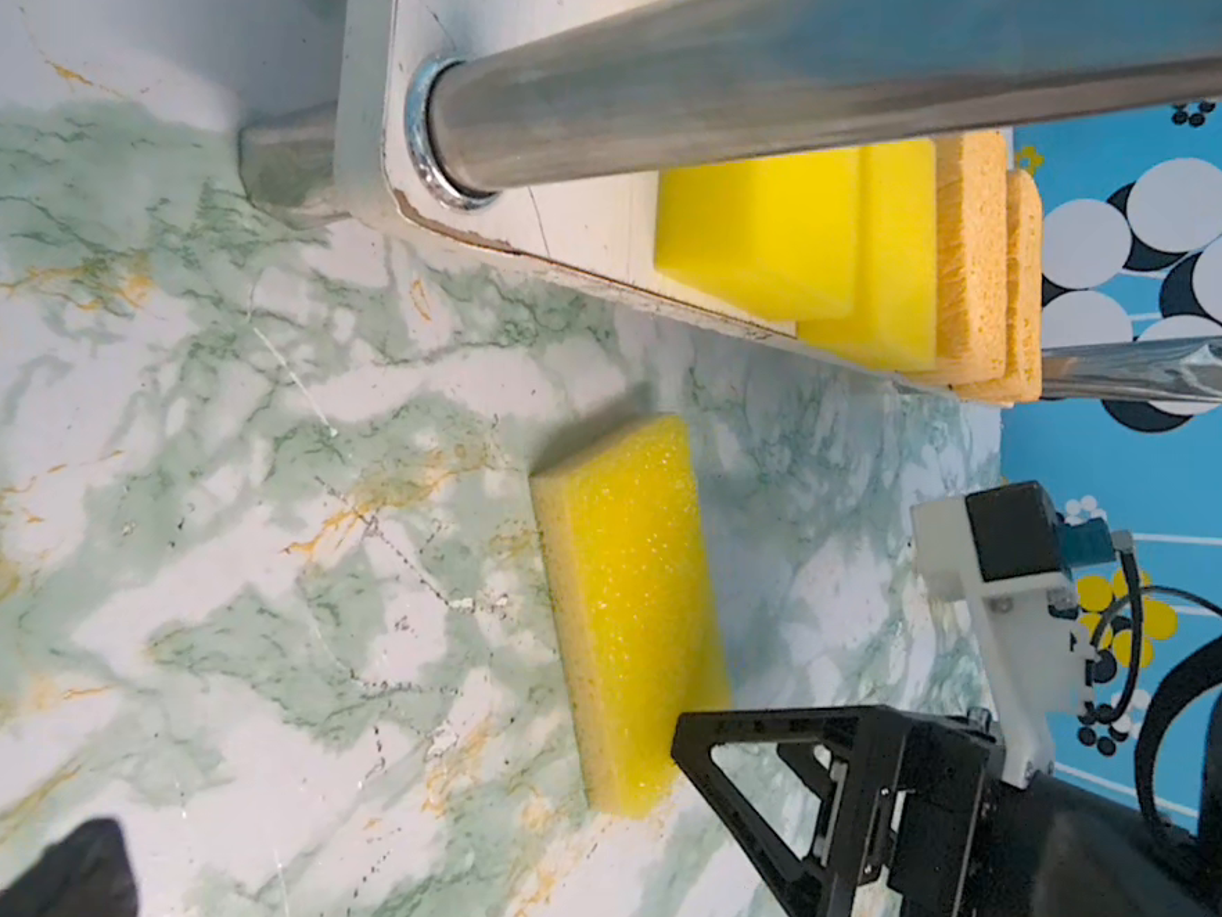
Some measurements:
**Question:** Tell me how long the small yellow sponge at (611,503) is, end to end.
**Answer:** 12.3 cm.

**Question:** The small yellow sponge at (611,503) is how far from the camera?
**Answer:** 32.2 cm.

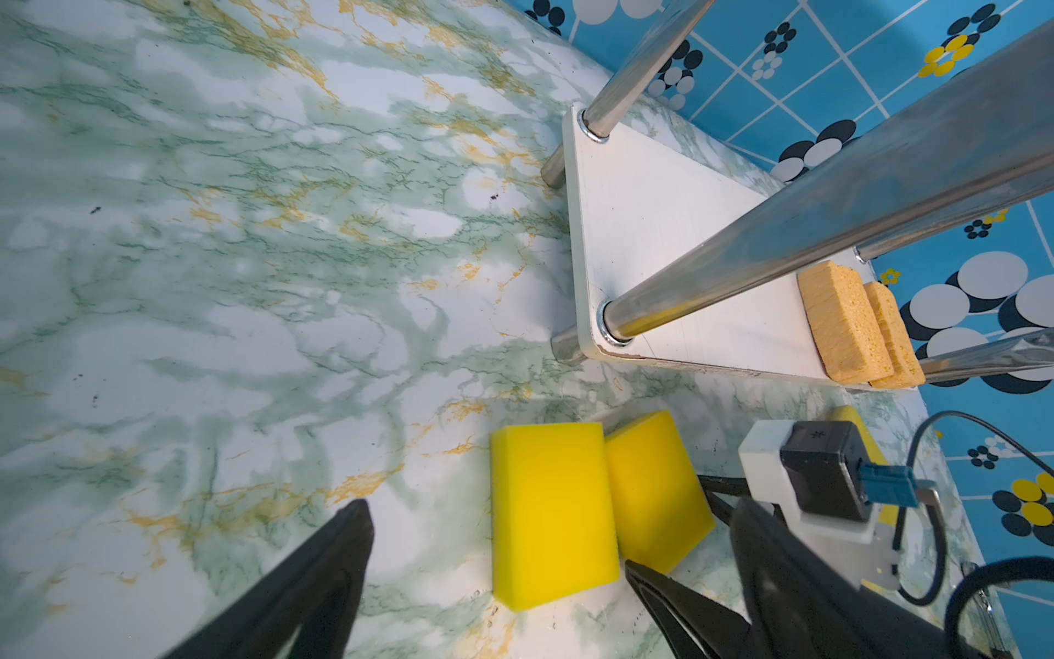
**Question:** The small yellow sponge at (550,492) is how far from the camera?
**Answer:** 21.8 cm.

